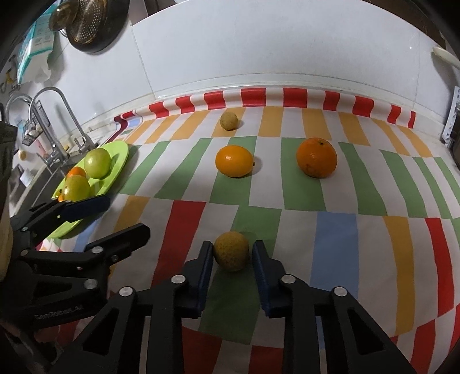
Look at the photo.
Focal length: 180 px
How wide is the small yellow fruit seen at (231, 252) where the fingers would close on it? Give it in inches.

I'd say 0.9 in.

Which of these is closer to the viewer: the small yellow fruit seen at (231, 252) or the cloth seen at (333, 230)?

The small yellow fruit.

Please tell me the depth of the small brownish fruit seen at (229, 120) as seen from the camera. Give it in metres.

That's 0.237 m.

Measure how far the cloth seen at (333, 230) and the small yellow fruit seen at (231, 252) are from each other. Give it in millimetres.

I get 86 mm.

